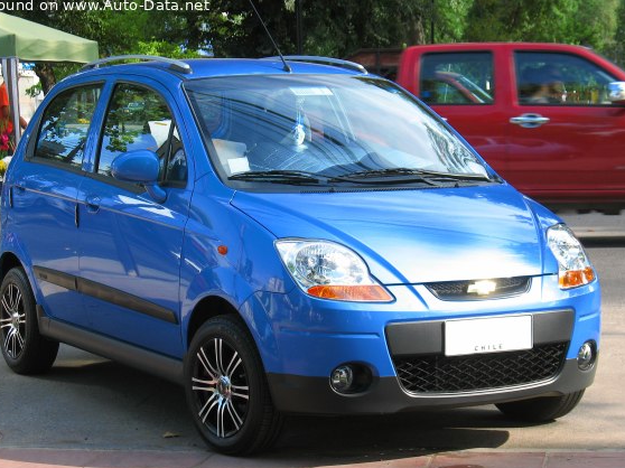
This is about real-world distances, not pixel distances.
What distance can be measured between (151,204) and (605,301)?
4.46m

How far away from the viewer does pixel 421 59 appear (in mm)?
12624

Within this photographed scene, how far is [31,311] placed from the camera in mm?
7279

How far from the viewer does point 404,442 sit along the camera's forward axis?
5.72 metres

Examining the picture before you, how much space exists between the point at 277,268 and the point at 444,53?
305 inches

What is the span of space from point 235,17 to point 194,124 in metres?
18.1

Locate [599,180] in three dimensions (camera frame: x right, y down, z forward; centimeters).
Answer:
(263, -49, 1239)

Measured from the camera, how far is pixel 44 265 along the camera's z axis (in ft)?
23.2

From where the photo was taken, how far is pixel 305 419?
6.23 meters

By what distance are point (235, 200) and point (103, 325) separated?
131 centimetres

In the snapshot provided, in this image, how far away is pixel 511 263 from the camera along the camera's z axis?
529cm

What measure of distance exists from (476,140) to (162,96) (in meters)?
6.40

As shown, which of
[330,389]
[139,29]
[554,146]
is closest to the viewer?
[330,389]

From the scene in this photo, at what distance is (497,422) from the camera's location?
19.9 feet

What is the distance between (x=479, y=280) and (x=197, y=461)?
4.47 feet

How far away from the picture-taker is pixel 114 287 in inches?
248

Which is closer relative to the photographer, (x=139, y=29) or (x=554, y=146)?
(x=554, y=146)

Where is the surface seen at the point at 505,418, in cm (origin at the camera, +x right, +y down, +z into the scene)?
(88, 84, 614)

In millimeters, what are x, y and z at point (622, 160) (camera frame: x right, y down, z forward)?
(2817, -667, 12300)

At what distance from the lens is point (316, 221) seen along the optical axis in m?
5.32

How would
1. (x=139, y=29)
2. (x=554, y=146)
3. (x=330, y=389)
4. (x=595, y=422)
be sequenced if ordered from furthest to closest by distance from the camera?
(x=139, y=29), (x=554, y=146), (x=595, y=422), (x=330, y=389)
